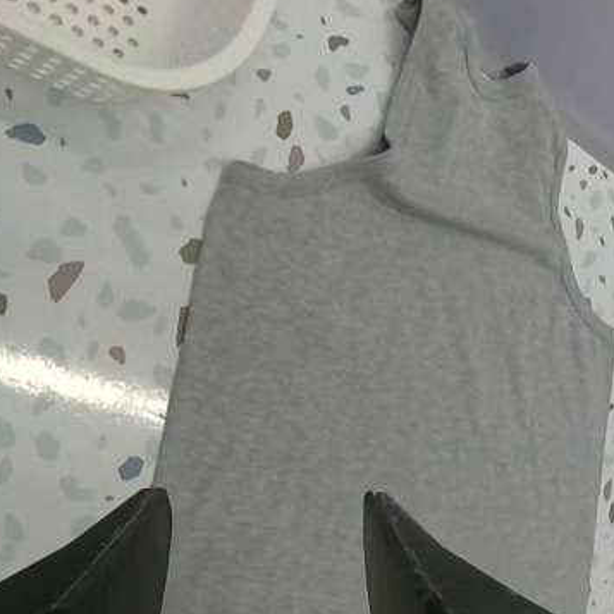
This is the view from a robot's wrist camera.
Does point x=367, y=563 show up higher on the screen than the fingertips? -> no
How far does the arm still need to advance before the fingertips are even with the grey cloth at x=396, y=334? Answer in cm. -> 27.8 centimetres
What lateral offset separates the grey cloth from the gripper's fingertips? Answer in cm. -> right by 7.9 centimetres
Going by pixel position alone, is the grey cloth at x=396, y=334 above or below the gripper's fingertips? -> above
